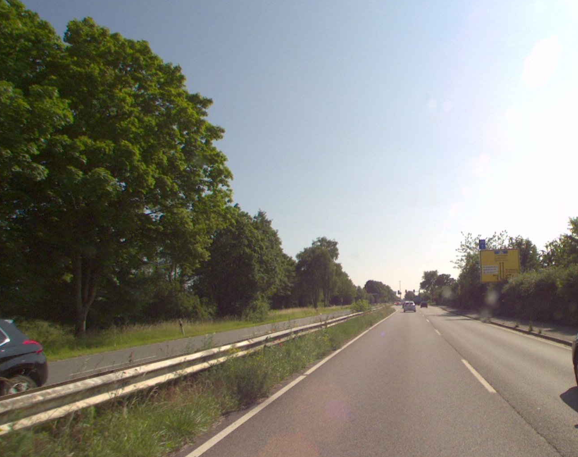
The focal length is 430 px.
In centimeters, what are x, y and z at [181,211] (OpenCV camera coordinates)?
(-667, -89, 3230)

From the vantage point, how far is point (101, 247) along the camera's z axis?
25562 mm

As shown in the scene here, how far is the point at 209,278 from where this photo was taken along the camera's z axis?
4476cm

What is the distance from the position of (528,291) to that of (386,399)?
23637mm

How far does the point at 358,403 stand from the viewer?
6.13 m

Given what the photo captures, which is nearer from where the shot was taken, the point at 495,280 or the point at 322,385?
the point at 322,385

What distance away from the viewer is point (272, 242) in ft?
170

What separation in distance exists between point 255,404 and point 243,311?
132ft

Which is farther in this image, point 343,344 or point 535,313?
point 535,313

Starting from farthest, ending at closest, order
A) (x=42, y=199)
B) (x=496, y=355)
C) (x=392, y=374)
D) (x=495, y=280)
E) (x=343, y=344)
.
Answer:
(x=495, y=280)
(x=42, y=199)
(x=343, y=344)
(x=496, y=355)
(x=392, y=374)

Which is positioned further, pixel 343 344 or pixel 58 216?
pixel 58 216

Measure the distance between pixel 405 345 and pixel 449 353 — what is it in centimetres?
275

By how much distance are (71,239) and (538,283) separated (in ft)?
82.7

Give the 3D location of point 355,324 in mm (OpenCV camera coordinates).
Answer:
(3306, 4624, 20991)

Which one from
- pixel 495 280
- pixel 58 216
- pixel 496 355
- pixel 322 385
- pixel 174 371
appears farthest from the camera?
pixel 495 280

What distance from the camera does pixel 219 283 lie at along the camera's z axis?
153ft

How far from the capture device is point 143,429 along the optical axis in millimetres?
4791

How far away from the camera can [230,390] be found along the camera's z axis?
6.77 m

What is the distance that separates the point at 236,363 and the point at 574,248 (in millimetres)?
24148

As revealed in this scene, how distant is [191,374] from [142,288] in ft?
80.4

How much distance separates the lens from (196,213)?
28.5 meters

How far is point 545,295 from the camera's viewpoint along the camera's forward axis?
21895 millimetres

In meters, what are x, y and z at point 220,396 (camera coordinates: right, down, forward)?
(-0.91, 2.30, 6.16)
